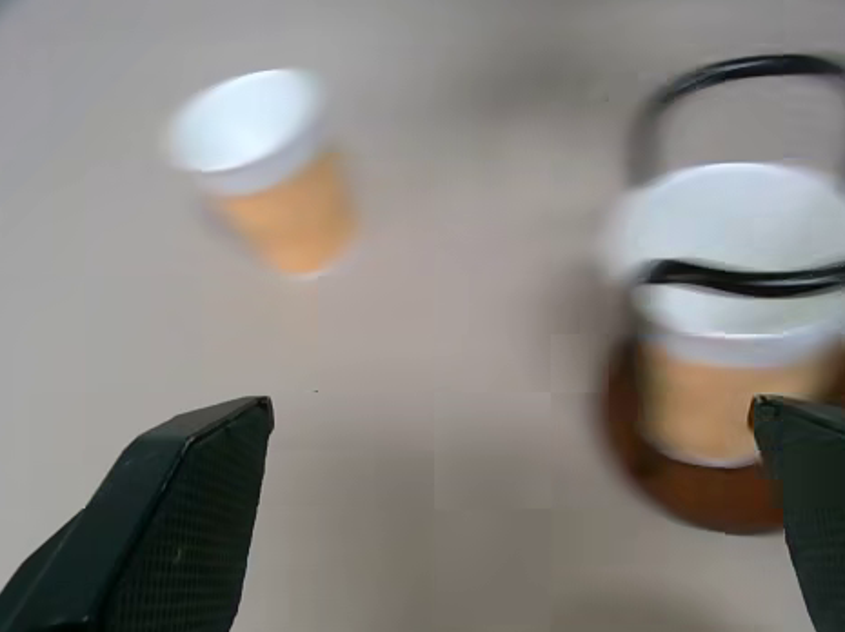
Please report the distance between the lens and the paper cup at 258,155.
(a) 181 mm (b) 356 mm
b
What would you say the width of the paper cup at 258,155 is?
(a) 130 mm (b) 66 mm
b
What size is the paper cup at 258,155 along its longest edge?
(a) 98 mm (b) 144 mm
a
